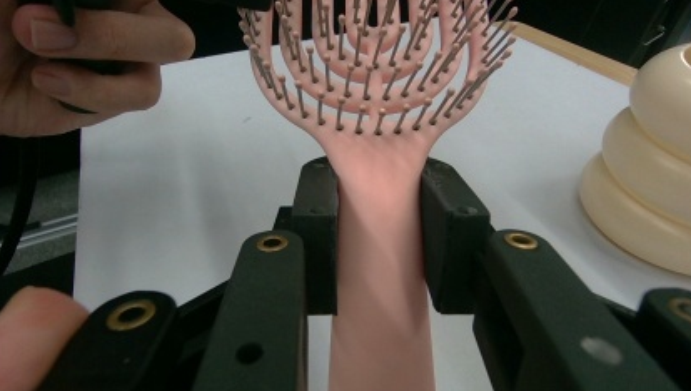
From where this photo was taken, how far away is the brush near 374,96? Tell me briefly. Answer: I'd say 0.097 m.
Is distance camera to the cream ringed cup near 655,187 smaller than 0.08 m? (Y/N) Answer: N
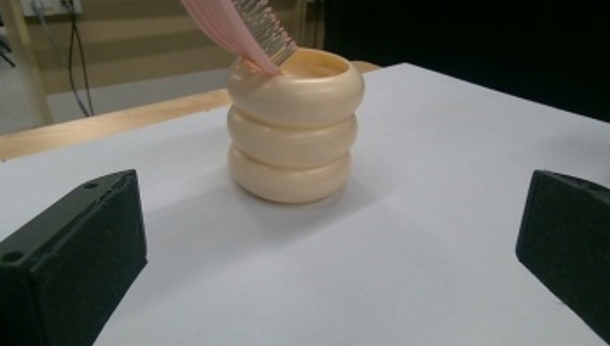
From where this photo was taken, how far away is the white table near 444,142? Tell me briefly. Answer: I'd say 0.417 m.
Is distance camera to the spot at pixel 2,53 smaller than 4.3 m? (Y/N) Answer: Y
